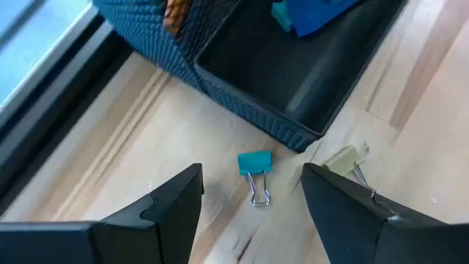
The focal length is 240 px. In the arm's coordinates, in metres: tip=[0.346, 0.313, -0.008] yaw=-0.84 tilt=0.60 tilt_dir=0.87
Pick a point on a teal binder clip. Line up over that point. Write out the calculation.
Teal binder clip: at (255, 172)
Where the gripper would land: (258, 175)
Offset right in the picture ≈ -0.001 m
Offset up in the picture ≈ 0.001 m
Picture right, in the arm's axes = (cos(yaw), sin(yaw)) = (cos(-0.84), sin(-0.84)) = (0.667, -0.745)
Picture up, in the arm's axes = (-sin(yaw), cos(yaw)) = (0.745, 0.667)
Move = offset right * picture right + offset up * picture up = -0.001 * (0.667, -0.745) + 0.001 * (0.745, 0.667) = (0.000, 0.001) m
Target = tip + move = (0.346, 0.313) + (0.000, 0.001) = (0.346, 0.314) m
Length of the move = sqrt(0.000^2 + 0.001^2) = 0.001 m
Lined up already (within 0.02 m)? 0.001 < 0.02, so yes
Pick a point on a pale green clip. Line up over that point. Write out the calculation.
Pale green clip: at (348, 159)
Where the gripper would land: (258, 175)
Offset right in the picture ≈ 0.042 m
Offset up in the picture ≈ 0.007 m
Picture right, in the arm's axes = (cos(yaw), sin(yaw)) = (cos(-0.84), sin(-0.84)) = (0.667, -0.745)
Picture up, in the arm's axes = (-sin(yaw), cos(yaw)) = (0.745, 0.667)
Move = offset right * picture right + offset up * picture up = 0.042 * (0.667, -0.745) + 0.007 * (0.745, 0.667) = (0.033, -0.027) m
Target = tip + move = (0.346, 0.313) + (0.033, -0.027) = (0.379, 0.286) m
Length of the move = sqrt(0.033^2 + (-0.027)^2) = 0.043 m
Lined up already (within 0.02 m)? 0.043 >= 0.02, so no
